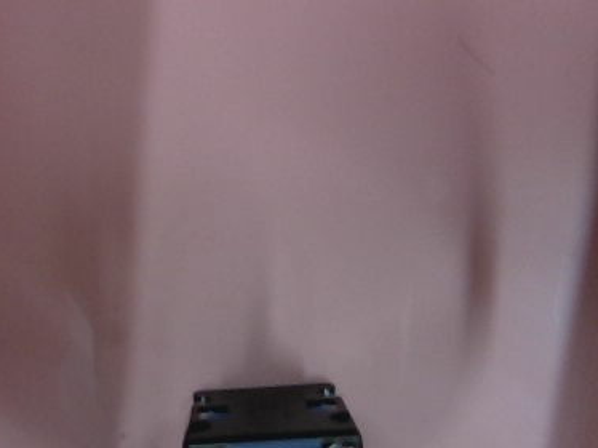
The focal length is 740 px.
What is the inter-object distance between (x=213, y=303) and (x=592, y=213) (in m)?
0.084

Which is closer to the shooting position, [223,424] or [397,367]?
[223,424]

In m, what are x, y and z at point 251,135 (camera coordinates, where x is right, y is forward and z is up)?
(-0.010, 0.157, 0.019)

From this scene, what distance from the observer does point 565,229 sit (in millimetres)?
169

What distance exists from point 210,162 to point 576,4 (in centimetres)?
8.2

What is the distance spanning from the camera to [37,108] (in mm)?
149

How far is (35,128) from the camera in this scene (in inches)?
5.91

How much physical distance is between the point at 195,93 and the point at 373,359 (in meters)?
0.070

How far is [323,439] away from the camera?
136 millimetres

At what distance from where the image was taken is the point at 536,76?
16.3 centimetres

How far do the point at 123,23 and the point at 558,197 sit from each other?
99mm

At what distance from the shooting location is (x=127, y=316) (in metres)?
0.159

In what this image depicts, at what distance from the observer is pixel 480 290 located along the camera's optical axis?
0.169 metres

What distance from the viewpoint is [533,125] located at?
16.4cm

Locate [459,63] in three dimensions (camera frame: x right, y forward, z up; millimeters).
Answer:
(33, 160, 33)

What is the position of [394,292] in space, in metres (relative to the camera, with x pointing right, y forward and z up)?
(0.021, 0.166, -0.015)

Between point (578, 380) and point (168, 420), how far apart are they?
9.3cm

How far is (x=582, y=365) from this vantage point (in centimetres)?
17.4

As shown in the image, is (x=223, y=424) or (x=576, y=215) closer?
(x=223, y=424)

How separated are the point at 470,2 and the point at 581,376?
8.6 cm
